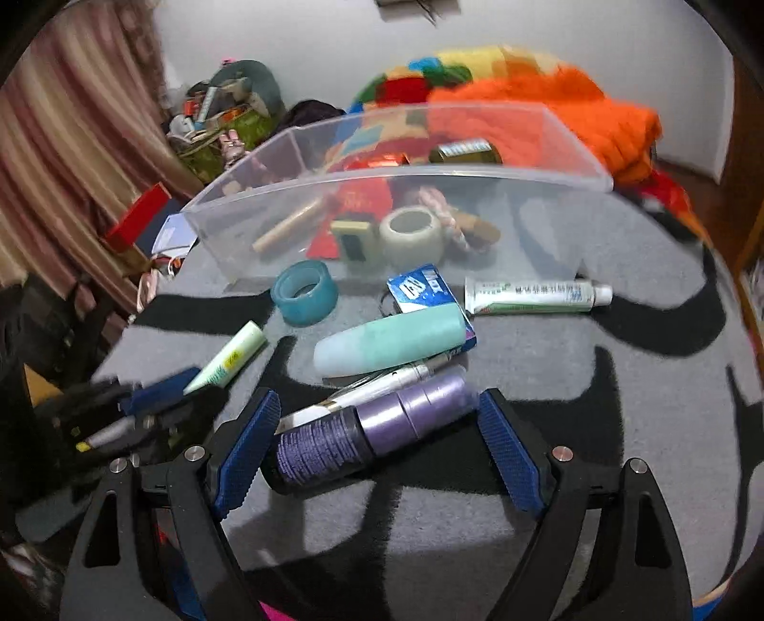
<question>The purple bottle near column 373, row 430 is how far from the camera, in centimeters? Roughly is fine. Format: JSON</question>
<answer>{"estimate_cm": 10}</answer>
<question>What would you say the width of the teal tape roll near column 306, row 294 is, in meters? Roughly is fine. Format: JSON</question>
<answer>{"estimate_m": 0.04}</answer>
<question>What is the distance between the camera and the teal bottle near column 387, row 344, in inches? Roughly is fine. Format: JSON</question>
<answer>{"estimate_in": 5}</answer>
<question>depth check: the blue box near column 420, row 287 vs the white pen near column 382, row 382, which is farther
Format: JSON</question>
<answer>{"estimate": "blue box"}</answer>
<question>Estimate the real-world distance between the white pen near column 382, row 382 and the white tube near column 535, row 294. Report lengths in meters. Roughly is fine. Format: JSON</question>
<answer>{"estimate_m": 0.09}</answer>
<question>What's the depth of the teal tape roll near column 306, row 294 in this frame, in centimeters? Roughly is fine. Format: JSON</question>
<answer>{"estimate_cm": 16}</answer>
